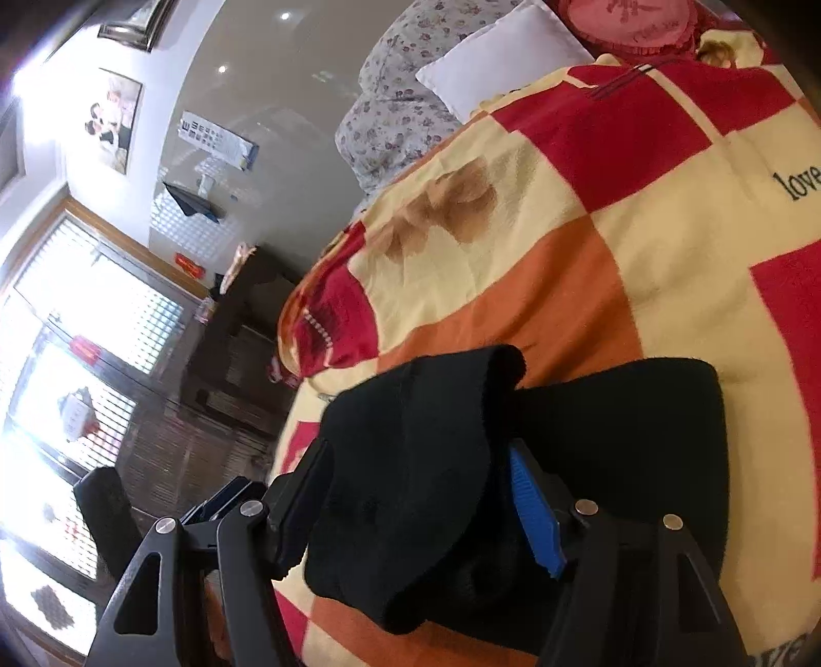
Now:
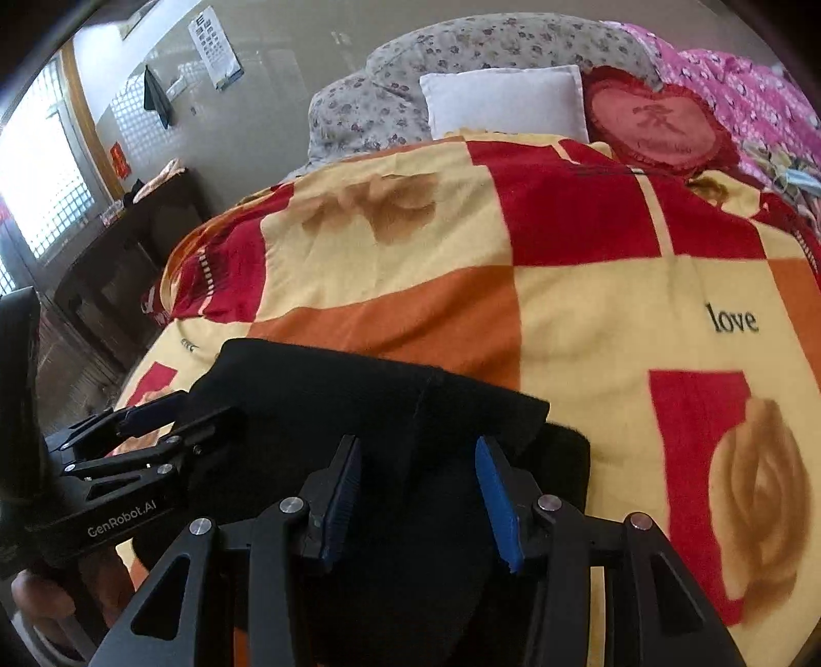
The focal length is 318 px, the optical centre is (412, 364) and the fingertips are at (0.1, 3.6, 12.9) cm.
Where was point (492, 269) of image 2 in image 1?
[571, 225]
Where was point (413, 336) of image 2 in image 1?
[527, 316]
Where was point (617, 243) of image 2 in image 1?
[669, 149]
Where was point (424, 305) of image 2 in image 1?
[526, 283]
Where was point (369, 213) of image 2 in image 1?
[440, 220]
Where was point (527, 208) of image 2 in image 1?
[574, 152]
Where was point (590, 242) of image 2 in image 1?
[644, 159]
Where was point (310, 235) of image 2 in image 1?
[397, 261]
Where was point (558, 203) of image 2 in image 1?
[597, 134]
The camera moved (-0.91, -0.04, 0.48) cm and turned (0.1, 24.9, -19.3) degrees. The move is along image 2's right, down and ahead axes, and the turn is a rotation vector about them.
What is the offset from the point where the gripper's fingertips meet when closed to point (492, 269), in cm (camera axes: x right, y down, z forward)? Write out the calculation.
Same point in image 1: (571, 225)
Lens distortion: too large to triangulate
Depth by eye ≈ 21.7 cm
Right of the camera ≈ 5.8 cm
Down from the camera ≈ -6.8 cm
Offset = (right, down, depth) - fingertips = (5.8, -6.8, 21.7) - (0.1, 3.6, 12.9) = (5.7, -10.4, 8.8) cm
Would closing now pinch that exact spot? no
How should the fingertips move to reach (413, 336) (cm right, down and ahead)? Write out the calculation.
Same point in image 1: (527, 316)
Lens distortion: too large to triangulate
Depth by eye ≈ 21.3 cm
Right of the camera = (x - centre x) · depth / focal length = (413 - 412) · 21.3 / 318 = 0.1 cm
Down from the camera = (y - centre y) · depth / focal length = (336 - 364) · 21.3 / 318 = -1.9 cm
Offset = (right, down, depth) - fingertips = (0.1, -1.9, 21.3) - (0.1, 3.6, 12.9) = (0.0, -5.5, 8.4) cm
Would closing now pinch that exact spot? no
